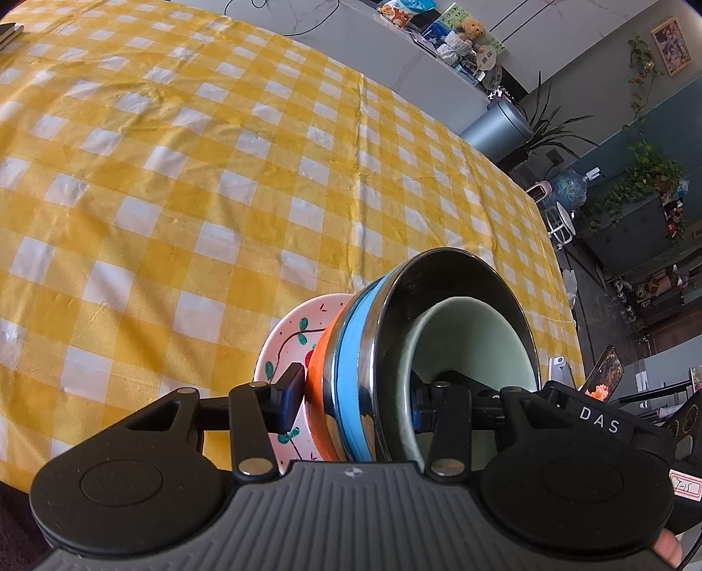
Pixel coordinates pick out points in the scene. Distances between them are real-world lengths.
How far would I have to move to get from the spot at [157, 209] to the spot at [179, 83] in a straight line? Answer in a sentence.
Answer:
The actual distance between the spot at [157, 209] and the spot at [179, 83] is close to 156 millimetres.
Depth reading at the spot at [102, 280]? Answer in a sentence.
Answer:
The spot at [102, 280] sits 153 millimetres from the camera.
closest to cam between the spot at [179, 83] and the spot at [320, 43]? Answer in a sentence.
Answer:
Of the spot at [179, 83] and the spot at [320, 43], the one in front from the camera's view is the spot at [179, 83].
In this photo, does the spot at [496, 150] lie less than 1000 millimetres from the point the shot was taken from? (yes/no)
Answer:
no
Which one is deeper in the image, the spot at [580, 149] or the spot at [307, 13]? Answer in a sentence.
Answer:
Given the spot at [307, 13] and the spot at [580, 149], the farther one from the lens is the spot at [580, 149].
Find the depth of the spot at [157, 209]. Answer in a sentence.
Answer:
The spot at [157, 209] has a depth from the camera of 189 millimetres.
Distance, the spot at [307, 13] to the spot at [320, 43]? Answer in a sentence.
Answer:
Measured point to point, the spot at [307, 13] and the spot at [320, 43] are 160 millimetres apart.
